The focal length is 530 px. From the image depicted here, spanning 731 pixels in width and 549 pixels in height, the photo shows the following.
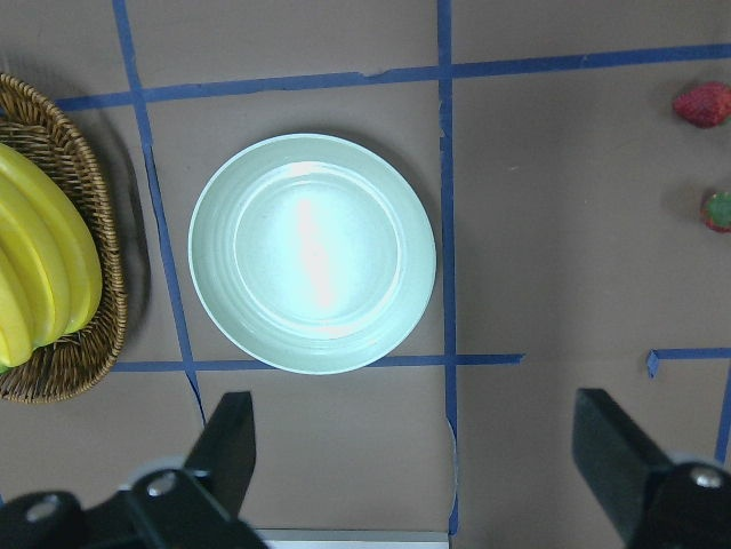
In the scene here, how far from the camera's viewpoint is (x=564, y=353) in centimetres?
45.7

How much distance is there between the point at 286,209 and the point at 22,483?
1.371 feet

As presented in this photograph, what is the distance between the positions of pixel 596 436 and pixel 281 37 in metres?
0.361

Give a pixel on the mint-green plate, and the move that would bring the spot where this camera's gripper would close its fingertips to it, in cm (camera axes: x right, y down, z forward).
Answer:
(311, 253), offset (-6.3, -5.5, 27.8)

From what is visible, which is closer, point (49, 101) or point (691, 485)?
point (691, 485)

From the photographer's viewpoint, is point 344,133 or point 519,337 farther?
point 519,337

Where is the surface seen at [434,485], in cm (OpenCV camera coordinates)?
(5.8, 20.3, 51.1)

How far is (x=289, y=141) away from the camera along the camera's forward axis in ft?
1.292

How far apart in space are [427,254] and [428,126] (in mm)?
98

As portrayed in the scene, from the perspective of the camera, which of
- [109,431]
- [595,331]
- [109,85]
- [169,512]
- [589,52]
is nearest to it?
[169,512]

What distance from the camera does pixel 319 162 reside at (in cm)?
40.7

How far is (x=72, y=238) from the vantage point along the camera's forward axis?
0.413m

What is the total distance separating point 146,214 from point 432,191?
0.237 meters

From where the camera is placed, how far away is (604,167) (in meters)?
0.406

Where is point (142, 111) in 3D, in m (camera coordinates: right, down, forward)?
(-0.182, -0.127, 0.419)

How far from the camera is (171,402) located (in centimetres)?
50.3

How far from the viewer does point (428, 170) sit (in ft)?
1.367

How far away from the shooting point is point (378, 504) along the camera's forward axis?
0.524 metres
